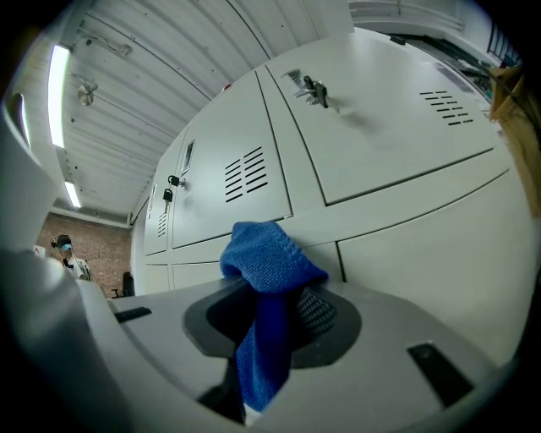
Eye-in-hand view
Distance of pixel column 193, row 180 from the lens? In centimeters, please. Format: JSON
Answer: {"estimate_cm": 22.7}
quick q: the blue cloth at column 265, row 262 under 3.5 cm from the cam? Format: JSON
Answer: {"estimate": false}
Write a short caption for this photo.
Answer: A gripper holds a blue cloth in front of a row of pale metal lockers.
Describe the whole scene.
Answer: A fisheye view shows a bunched blue cloth held at a gripper, with pale locker doors behind it that have vent slots and keys in their locks. Above is a white ribbed ceiling with bright strip lights. A person stands in the background at the left, near a brick wall.
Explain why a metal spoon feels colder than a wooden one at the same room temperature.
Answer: Metal conducts heat away from your hand faster than wood does, so it feels colder.
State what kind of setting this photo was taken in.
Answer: It was taken indoors, beside pale metal lockers in a room with a white ribbed ceiling and a brick wall.
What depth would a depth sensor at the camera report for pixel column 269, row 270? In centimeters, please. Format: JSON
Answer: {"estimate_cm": 8.2}
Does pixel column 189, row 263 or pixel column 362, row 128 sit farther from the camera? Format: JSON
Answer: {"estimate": "pixel column 189, row 263"}
